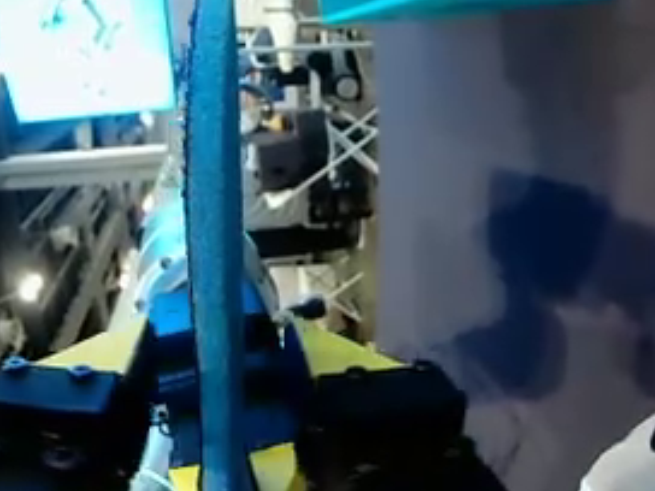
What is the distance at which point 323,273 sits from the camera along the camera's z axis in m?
4.648

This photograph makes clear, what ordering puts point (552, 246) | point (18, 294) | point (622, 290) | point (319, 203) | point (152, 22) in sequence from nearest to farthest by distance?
point (622, 290)
point (552, 246)
point (152, 22)
point (319, 203)
point (18, 294)

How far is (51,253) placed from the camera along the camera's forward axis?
20.004 feet

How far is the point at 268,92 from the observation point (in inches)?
125.23

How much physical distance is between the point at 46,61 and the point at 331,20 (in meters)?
1.401

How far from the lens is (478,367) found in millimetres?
616

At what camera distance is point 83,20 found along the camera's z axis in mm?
1414

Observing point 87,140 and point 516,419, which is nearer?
point 516,419

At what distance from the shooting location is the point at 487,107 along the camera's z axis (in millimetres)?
515

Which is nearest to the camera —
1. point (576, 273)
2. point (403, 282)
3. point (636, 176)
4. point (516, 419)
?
point (636, 176)

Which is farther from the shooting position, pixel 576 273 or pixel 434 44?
pixel 434 44

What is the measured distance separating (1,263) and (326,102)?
488.2cm

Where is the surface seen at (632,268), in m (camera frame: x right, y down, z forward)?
(0.233, 0.030, 0.337)

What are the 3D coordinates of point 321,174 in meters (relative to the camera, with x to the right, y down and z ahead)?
(-0.032, -0.389, 2.780)

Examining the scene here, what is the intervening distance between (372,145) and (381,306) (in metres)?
2.167

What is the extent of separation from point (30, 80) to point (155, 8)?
546 mm

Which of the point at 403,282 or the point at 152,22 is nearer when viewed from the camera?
the point at 403,282

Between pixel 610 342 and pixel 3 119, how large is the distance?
682.3 cm

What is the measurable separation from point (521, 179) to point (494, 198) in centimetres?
6.0

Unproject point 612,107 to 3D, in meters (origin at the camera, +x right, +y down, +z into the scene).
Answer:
(0.221, -0.088, 0.331)

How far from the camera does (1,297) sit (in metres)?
5.495

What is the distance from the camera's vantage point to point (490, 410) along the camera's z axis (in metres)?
0.584

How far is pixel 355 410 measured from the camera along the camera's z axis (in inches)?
3.42
